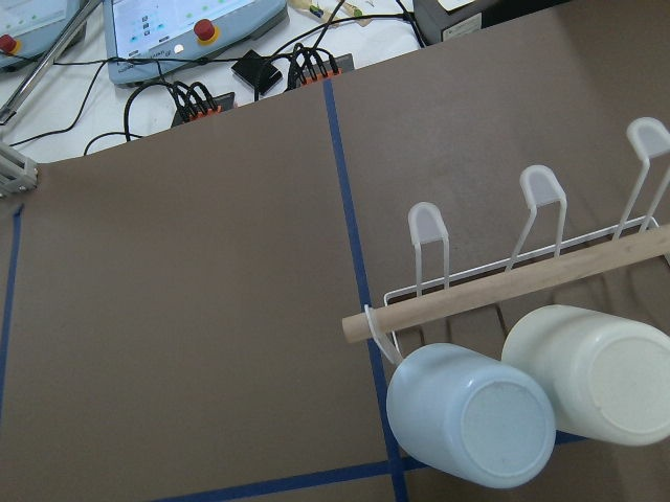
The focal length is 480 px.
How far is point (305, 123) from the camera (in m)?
0.525
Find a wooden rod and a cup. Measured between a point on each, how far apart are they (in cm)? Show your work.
Wooden rod: at (635, 248), depth ≈ 23.1 cm
Cup: at (466, 413), depth ≈ 23.0 cm
Offset across the image ≈ 11.3 cm
Depth offset = 23.1 − 23.0 = 0.1 cm
Total distance = √(offset across the image² + depth offset²) = √(11.3² + 0.1²) = 11.3 cm
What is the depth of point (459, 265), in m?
0.427
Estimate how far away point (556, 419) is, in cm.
24.9
